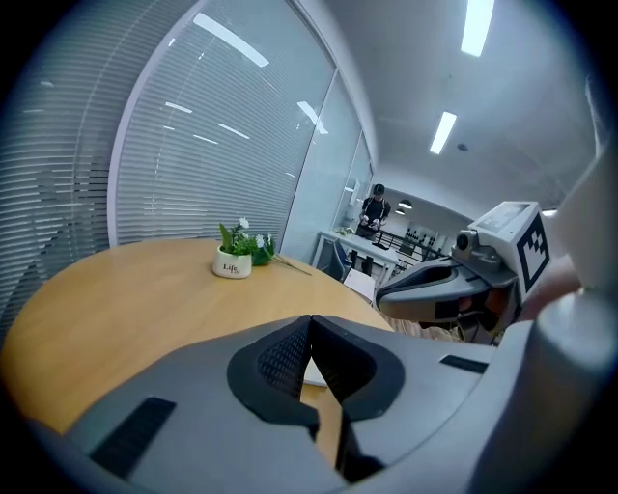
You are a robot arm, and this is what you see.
Estimate the distance that separates point (369, 142) and point (324, 114). I need it in inches. Reply in plain English. -> Close to 66.3 inches.
i need the depth for point (324, 114)
I need it in inches. Reply in plain English. -> It's about 42.1 inches away.
How much more depth does point (369, 142) have than point (294, 130)? I need it in inches. Reply in plain English. -> 53.4 inches behind.
Range to point (185, 177)? I need it in inches. Reply in plain English. -> Somewhere near 19.3 inches.
So how far is point (185, 177) from point (227, 130)? I need it in inches. Reply in plain English. -> It's about 12.0 inches.
